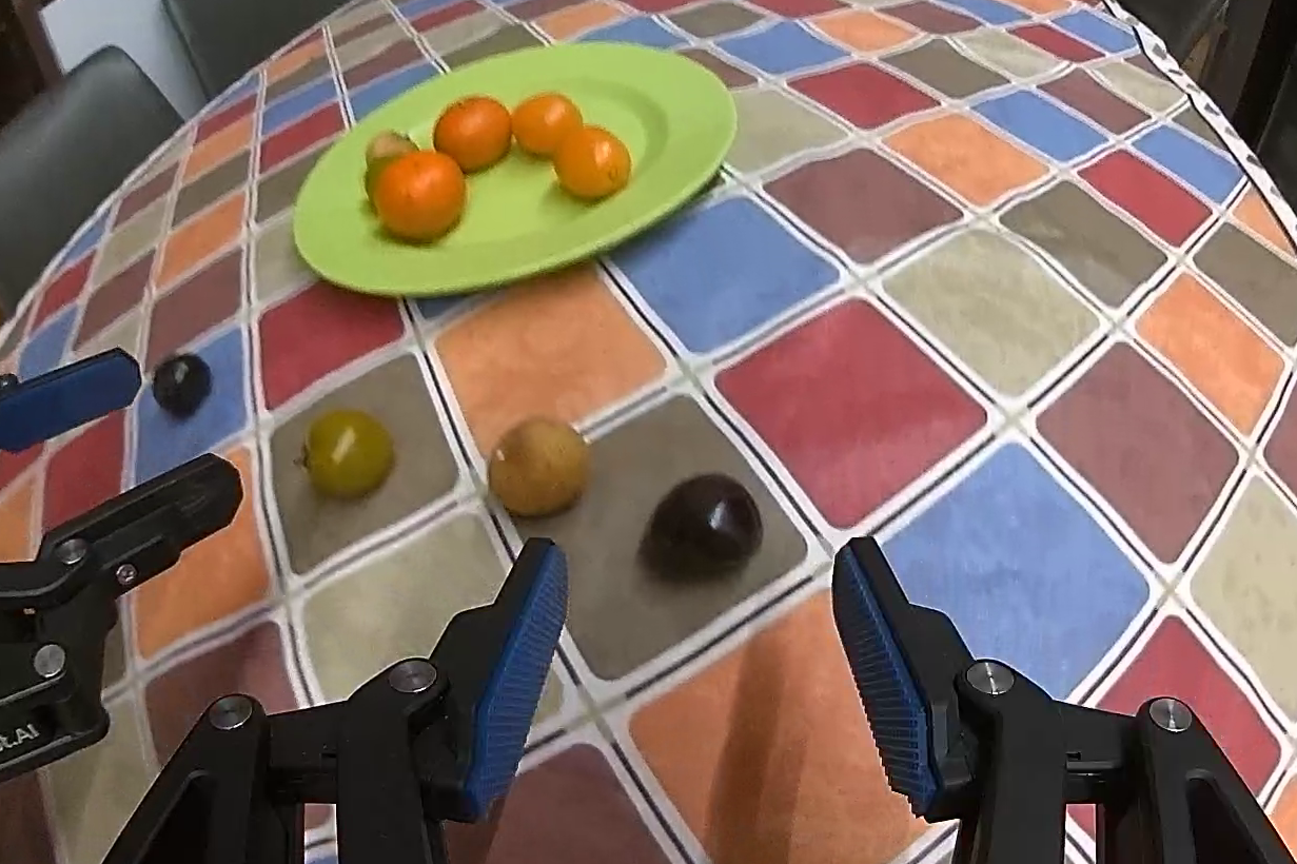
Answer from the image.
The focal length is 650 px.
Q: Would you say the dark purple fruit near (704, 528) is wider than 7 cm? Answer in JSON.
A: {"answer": false}
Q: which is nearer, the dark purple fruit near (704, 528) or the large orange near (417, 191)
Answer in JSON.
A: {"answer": "dark purple fruit"}
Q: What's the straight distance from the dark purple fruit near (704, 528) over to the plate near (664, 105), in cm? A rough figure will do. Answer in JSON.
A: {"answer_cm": 23}
